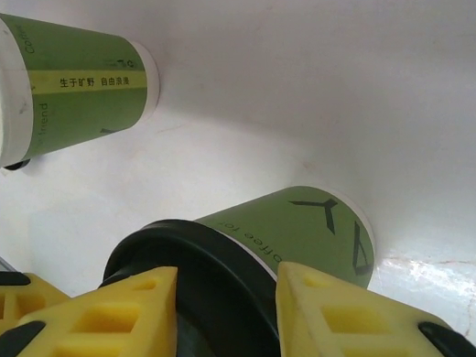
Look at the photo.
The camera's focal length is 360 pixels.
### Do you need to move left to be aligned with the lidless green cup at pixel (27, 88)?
Yes.

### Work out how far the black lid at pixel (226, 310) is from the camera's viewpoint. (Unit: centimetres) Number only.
9

